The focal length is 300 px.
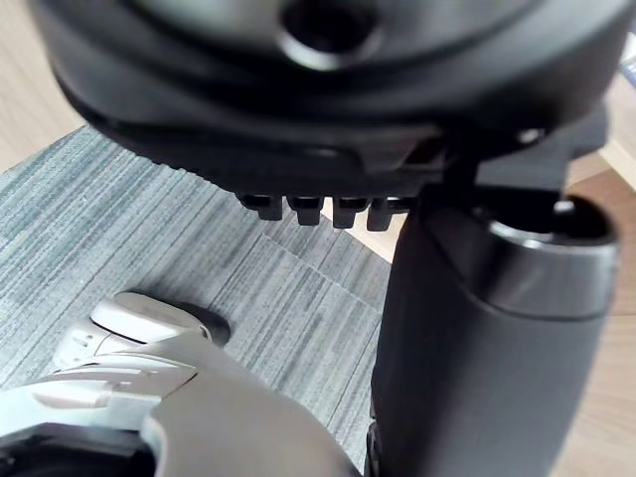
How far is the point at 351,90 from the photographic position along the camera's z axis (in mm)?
41

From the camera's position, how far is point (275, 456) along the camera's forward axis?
0.264 feet

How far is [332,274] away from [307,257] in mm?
66

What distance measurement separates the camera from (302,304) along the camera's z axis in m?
0.607

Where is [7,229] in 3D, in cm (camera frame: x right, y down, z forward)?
(-52.1, -3.9, 46.8)

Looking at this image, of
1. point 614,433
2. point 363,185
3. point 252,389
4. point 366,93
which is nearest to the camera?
point 366,93

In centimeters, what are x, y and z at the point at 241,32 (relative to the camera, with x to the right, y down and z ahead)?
(-1.1, -2.8, 3.8)

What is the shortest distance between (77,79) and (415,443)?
8.7 cm

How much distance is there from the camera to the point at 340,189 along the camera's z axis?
0.070m

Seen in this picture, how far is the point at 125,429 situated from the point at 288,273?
1.802 feet

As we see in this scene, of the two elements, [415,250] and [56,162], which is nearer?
[415,250]

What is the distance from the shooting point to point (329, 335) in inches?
24.19

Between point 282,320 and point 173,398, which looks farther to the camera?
point 282,320

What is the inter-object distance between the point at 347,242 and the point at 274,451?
1.935 ft

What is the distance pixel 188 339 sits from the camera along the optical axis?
173 mm

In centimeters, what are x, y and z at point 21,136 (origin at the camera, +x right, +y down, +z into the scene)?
(-44.1, -16.6, 41.2)

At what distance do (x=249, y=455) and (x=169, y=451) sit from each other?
19 millimetres

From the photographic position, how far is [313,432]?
0.319 feet

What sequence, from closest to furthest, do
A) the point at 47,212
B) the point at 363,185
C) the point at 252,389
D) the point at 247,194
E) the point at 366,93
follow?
the point at 366,93, the point at 363,185, the point at 247,194, the point at 252,389, the point at 47,212

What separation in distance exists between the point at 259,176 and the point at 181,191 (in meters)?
0.580

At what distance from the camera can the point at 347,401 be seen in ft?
1.980

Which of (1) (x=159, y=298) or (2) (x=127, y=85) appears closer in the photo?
(2) (x=127, y=85)

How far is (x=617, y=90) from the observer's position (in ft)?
0.826
